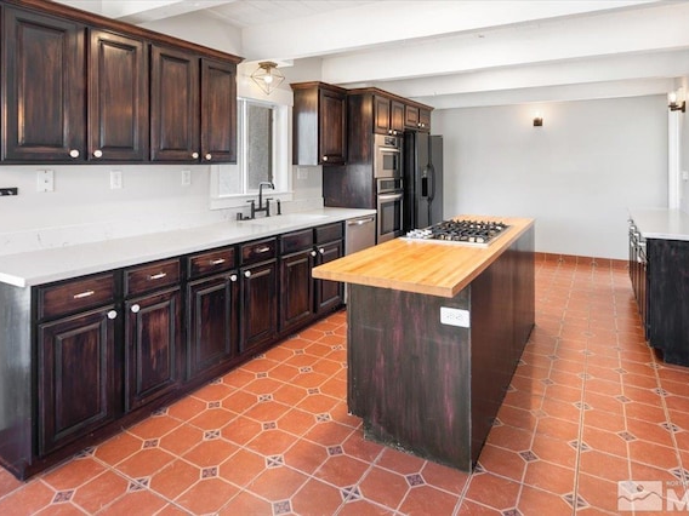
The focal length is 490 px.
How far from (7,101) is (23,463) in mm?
1658

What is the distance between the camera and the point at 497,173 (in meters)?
7.75

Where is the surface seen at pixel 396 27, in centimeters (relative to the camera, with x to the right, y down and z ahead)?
(38, -169, 356)

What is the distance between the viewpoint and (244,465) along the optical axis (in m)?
2.30

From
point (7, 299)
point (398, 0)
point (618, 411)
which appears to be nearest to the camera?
point (7, 299)

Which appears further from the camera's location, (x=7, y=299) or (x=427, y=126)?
(x=427, y=126)

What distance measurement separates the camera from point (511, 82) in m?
5.65

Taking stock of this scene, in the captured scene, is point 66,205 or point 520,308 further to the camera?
point 520,308

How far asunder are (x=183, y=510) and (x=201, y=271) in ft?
4.64

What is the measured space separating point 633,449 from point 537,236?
563 cm

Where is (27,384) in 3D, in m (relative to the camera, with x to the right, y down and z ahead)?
(-1.39, 0.55, 2.17)

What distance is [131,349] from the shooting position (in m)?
2.60

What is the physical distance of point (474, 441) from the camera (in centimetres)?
225

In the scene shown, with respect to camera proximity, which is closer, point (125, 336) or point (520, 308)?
point (125, 336)

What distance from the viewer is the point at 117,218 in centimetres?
321

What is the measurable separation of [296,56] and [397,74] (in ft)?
4.47

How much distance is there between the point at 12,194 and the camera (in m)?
2.63

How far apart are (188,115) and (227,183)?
1037mm

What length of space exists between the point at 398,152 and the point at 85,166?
12.3ft

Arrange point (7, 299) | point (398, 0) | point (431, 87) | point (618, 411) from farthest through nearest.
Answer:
1. point (431, 87)
2. point (398, 0)
3. point (618, 411)
4. point (7, 299)

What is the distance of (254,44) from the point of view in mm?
4214

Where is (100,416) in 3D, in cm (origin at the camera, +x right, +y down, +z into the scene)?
(-122, 79, 247)

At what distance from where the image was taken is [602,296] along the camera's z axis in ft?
17.6
